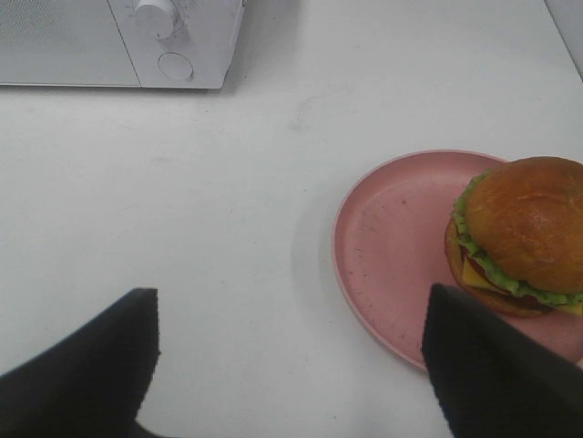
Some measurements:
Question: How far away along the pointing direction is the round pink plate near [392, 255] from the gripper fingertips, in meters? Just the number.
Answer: 0.244

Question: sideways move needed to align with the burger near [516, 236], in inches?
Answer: right 5.9

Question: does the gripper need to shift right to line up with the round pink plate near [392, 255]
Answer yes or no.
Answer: yes

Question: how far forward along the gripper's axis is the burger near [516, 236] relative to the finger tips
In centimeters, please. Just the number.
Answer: 16.8

